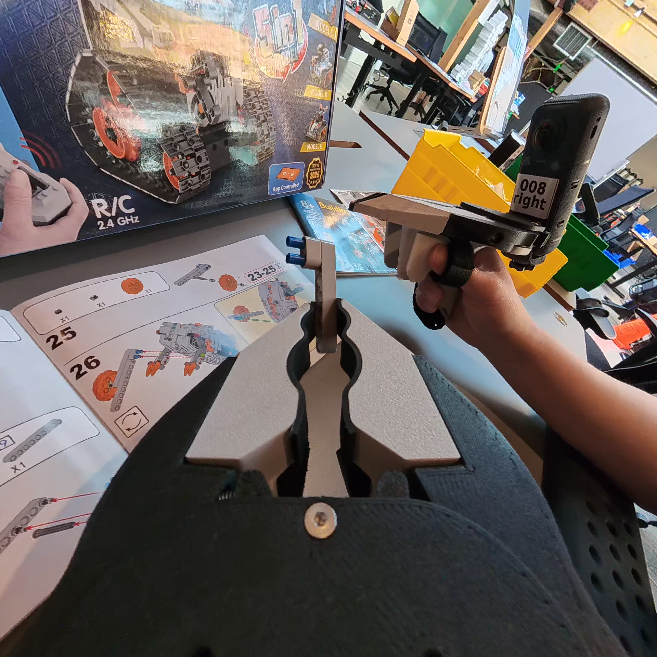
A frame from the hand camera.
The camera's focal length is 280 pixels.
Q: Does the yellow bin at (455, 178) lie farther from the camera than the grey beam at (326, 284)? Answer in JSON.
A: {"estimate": true}
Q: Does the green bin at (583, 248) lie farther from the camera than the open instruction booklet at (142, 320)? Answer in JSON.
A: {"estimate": true}
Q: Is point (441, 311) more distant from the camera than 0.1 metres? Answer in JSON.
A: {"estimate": true}
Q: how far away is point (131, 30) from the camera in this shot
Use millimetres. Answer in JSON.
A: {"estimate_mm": 138}
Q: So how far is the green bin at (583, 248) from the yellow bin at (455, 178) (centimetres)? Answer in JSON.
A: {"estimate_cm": 47.2}
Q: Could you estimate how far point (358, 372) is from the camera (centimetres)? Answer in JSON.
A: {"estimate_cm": 8.9}
